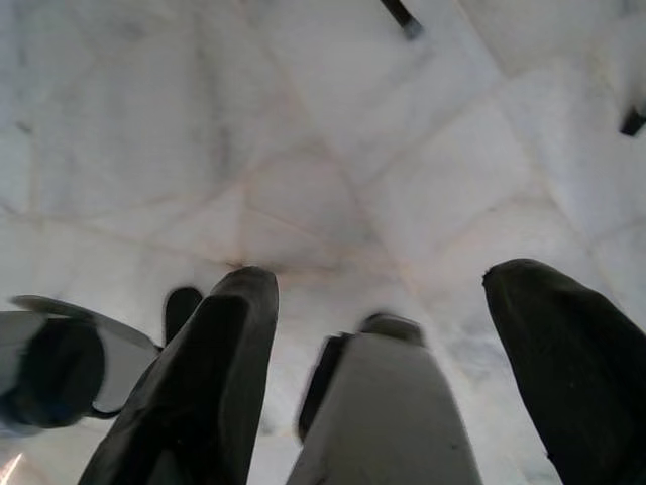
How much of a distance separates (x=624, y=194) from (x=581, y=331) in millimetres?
685

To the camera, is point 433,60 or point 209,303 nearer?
point 209,303

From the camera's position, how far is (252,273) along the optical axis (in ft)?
0.304

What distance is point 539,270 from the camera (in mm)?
89

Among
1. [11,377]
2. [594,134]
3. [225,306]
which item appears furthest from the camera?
[594,134]

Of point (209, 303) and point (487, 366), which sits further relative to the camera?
point (487, 366)

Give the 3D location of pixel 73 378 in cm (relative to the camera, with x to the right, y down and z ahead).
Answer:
(-19.6, 11.1, 31.6)

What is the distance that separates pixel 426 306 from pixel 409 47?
0.403 meters

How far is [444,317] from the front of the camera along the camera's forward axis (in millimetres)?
626

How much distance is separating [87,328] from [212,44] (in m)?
0.499

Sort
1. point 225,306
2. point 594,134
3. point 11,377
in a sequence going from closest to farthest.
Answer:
point 225,306
point 11,377
point 594,134

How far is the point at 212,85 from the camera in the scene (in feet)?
2.152

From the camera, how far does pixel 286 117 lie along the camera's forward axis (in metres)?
0.645

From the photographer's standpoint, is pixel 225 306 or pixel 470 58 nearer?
pixel 225 306

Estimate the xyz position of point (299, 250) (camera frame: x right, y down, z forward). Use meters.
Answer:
(-0.036, 0.020, 0.645)

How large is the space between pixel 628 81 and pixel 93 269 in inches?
35.21

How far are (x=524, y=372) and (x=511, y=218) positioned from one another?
1.947 feet

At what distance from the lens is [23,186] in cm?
68.5

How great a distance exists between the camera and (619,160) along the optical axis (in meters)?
0.607

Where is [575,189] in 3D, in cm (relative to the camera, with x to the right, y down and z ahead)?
(38.7, -7.3, 61.3)

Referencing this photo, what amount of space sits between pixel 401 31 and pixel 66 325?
1.952ft

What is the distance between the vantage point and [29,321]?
0.318 metres

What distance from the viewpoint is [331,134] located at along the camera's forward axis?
64.0cm
